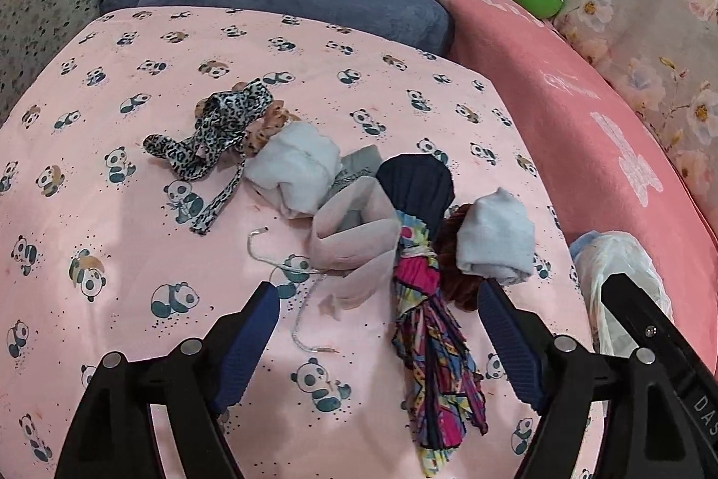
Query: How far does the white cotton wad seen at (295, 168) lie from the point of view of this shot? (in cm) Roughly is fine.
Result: 19
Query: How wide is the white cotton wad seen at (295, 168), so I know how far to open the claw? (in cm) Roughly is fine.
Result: 6
